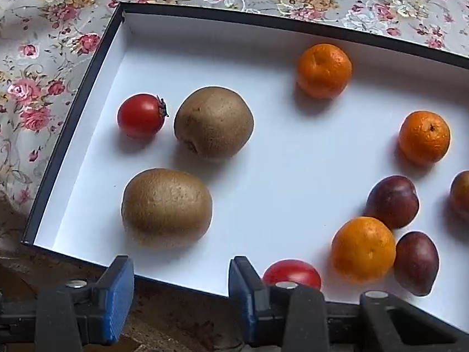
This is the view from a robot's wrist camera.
Prompt: Confirm or deny: the red tomato at [141, 114] is wider than 0.08 m.
A. Yes B. No
Response: B

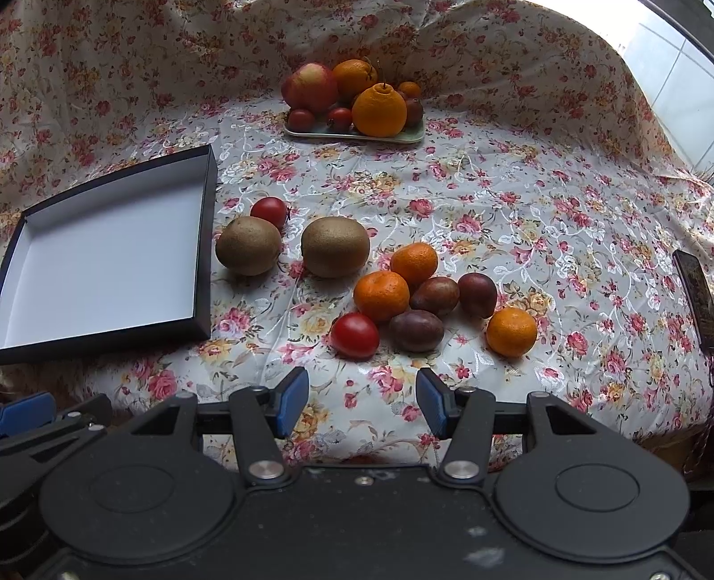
Prompt: Confirm or deny: the mandarin at [380, 295] is wider than 0.03 m.
A. Yes B. No
Response: A

